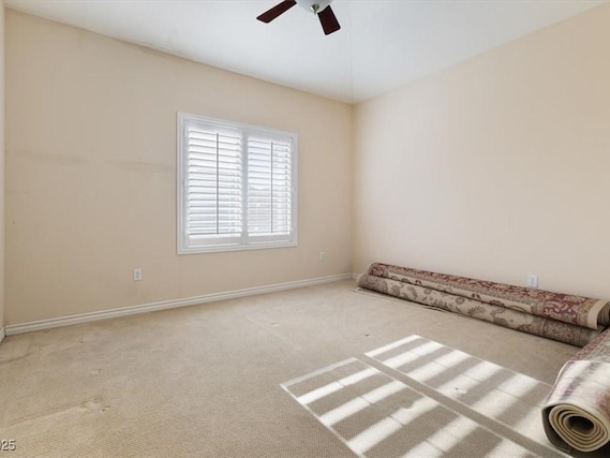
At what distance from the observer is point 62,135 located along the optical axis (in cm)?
297

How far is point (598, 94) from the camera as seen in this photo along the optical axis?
9.27ft

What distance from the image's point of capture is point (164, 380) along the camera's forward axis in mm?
2029

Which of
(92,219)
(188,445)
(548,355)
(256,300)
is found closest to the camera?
(188,445)

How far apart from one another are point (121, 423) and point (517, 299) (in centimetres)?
325

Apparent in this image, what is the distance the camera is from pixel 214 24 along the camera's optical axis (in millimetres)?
3009

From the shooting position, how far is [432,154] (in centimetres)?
413

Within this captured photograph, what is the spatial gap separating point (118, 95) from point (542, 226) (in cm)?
442

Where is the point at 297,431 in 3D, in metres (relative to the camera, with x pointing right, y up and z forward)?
(-0.04, -0.99, 1.57)

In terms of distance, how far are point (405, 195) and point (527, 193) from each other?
1459 mm

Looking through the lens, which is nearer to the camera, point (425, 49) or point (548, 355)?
point (548, 355)

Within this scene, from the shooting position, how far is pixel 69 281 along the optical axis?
302cm

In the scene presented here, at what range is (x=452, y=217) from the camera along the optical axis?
3.94m

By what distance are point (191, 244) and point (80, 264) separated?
108 cm

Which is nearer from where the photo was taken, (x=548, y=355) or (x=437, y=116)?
(x=548, y=355)

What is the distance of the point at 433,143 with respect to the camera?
162 inches

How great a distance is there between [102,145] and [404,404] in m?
3.43

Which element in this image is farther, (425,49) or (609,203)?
(425,49)

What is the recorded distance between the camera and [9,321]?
2.76 meters

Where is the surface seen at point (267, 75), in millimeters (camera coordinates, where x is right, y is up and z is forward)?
(-482, 1957, 4096)

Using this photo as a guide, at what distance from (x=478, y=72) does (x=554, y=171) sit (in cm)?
138

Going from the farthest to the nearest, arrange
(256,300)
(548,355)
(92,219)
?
(256,300) > (92,219) > (548,355)

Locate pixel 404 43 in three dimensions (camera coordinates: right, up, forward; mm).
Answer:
(1041, 1942, 3392)
